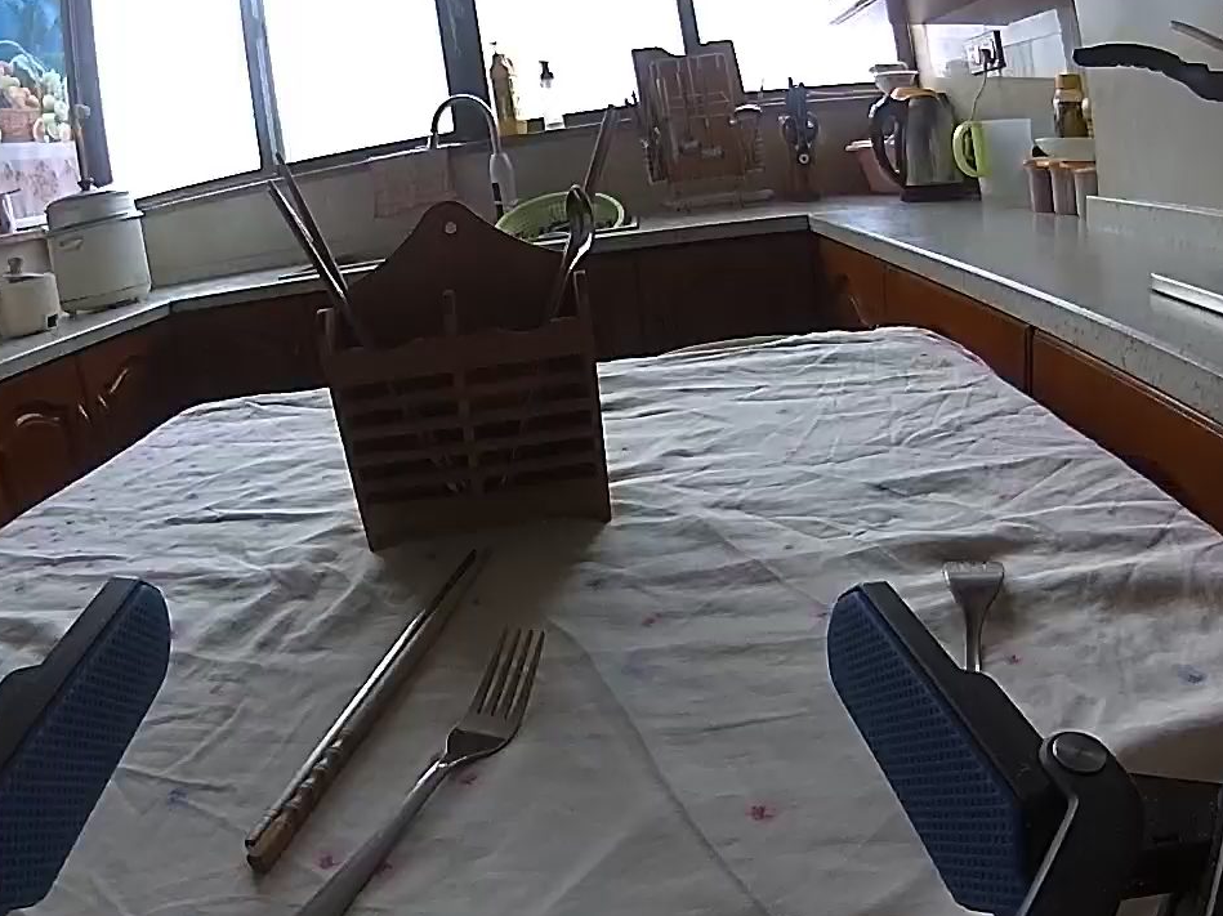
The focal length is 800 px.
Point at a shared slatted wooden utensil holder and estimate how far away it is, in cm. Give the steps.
Position in the image: (465, 420)
Edge pixels: (438, 203), (481, 528)
Size in the image = sqrt((481 - 438)^2 + (528 - 203)^2) = 328 px
Physical size: about 19.3 cm
Depth = focal length * physical size / size in the image = 800 * 19.3 / 328 = 47.1 cm
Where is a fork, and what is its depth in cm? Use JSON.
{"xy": [494, 716], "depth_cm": 27.7}
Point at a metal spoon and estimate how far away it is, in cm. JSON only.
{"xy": [974, 582], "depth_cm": 27.4}
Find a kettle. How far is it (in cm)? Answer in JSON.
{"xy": [910, 123], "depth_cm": 143.6}
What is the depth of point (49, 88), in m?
2.258
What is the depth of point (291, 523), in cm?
48.7
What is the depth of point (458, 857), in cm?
20.8
